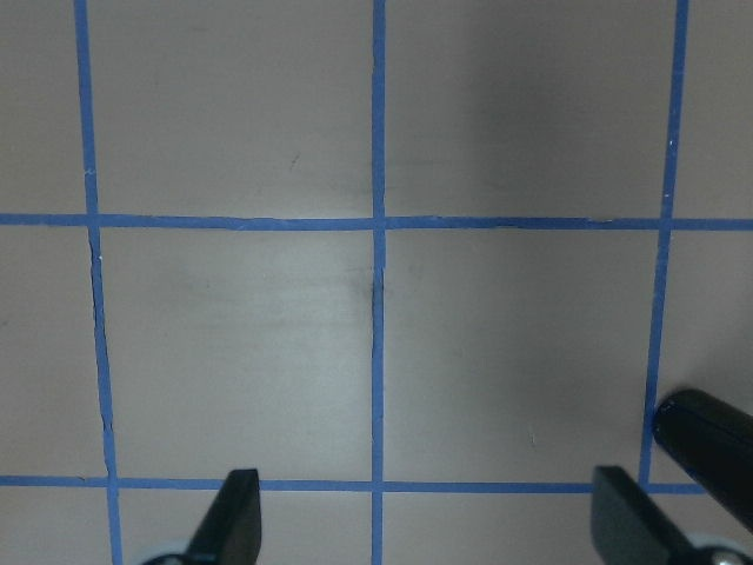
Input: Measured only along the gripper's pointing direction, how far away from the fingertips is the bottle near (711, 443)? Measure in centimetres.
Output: 24.1 centimetres
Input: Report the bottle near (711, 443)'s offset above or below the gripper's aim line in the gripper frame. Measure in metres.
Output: down: 0.088 metres
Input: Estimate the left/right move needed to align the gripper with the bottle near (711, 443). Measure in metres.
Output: right: 0.238 metres
